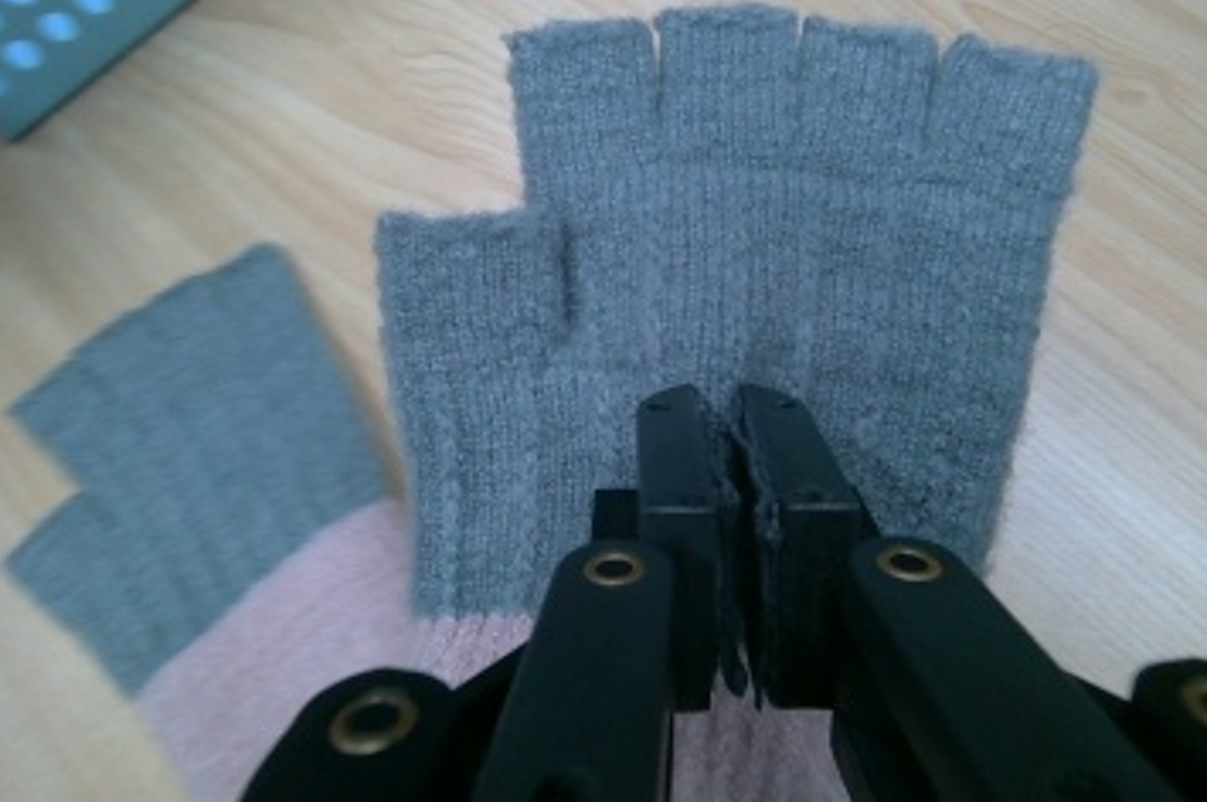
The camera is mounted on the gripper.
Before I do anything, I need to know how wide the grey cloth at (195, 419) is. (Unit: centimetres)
10.5 centimetres

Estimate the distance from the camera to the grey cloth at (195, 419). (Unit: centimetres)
21.8 centimetres

